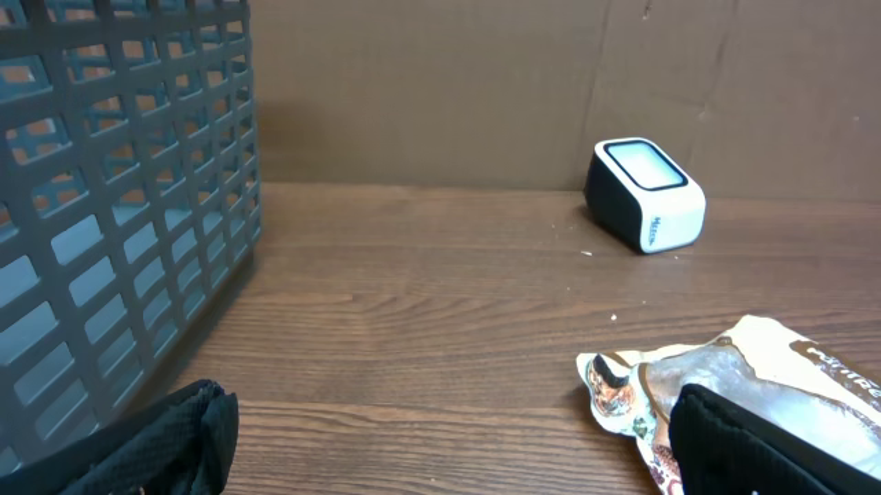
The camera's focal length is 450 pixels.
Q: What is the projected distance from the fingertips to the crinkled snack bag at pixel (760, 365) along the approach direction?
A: 16.3 centimeters
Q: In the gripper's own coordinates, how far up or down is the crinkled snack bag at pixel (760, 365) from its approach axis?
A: 12.9 centimeters down
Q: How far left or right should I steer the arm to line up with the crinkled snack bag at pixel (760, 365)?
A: 21.3 centimeters to the right
